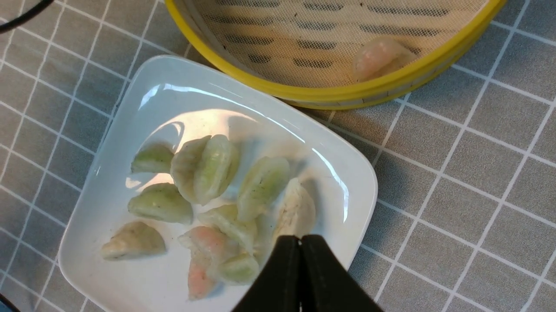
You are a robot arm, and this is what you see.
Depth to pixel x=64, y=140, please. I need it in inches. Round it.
~16 in
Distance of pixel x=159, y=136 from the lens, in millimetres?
~369 mm
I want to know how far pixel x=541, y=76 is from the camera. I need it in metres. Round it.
~0.29 m
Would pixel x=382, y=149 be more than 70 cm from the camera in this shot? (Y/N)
N
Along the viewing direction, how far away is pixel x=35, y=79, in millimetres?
~425 mm
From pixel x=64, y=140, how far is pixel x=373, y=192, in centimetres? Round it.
~32 cm
